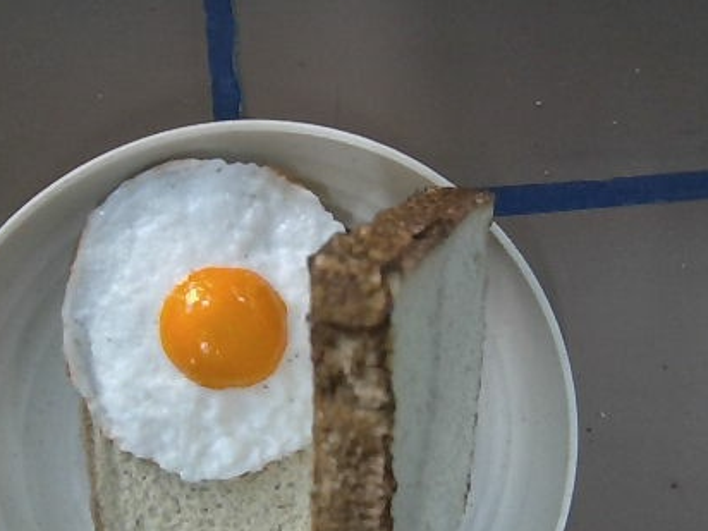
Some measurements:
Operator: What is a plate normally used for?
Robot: It is used for holding and serving food.
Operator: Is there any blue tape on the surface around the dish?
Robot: Yes, there are strips of blue tape on the surface.
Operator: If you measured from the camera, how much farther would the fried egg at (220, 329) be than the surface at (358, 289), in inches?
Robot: 2.6 in
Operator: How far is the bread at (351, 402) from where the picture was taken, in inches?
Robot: 6.1 in
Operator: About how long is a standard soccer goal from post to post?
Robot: About 7.3 metres (24 feet)
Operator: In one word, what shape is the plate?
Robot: Round
